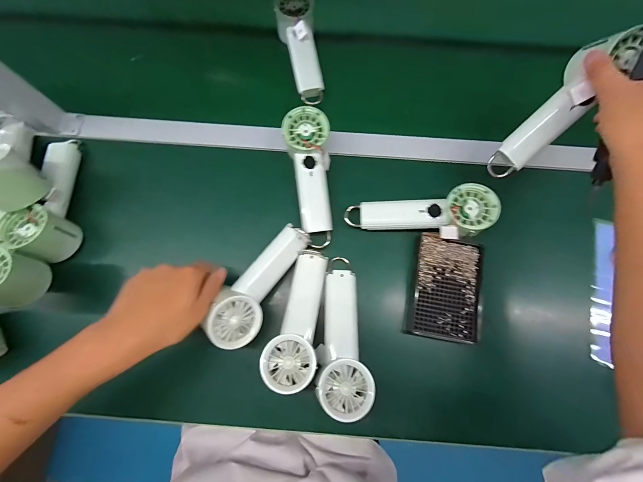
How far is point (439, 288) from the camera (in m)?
0.393
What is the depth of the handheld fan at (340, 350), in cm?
37.2
